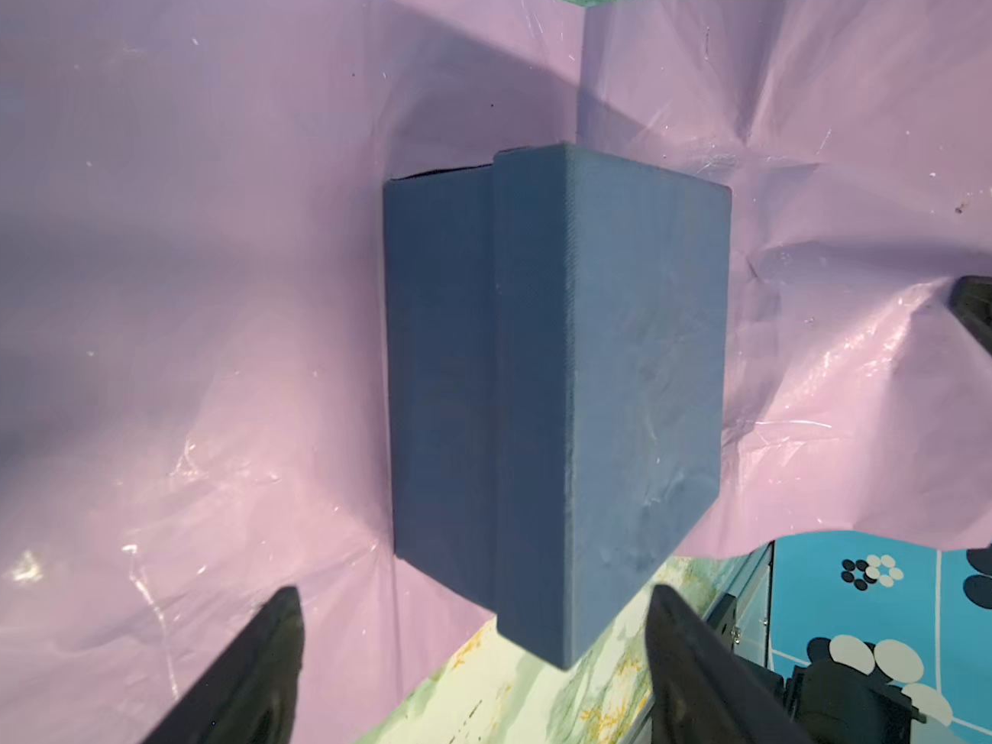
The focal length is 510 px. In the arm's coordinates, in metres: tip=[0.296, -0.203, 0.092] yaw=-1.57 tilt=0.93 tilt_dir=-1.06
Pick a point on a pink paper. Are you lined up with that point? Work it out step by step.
Pink paper: pixel (66, 119)
Going straight down, the gripper lands at: (254, 498)
Error right in the picture ≈ -0.039 m
Error up in the picture ≈ 0.090 m
Picture right, in the arm's axes = (cos(yaw), sin(yaw)) = (cos(-1.57), sin(-1.57)) = (0.001, -1.000)
Picture up, in the arm's axes = (-sin(yaw), cos(yaw)) = (1.000, 0.001)
Move = error right · picture right + error up · picture up = -0.039 · (0.001, -1.000) + 0.090 · (1.000, 0.001) = (0.090, 0.039) m
Goal = tip + move = (0.296, -0.203) + (0.090, 0.039) = (0.386, -0.164) m
Distance to move = √(0.090² + 0.039²) = 0.098 m
Lined up (within 0.02 m)? 0.098 ≥ 0.02, so no
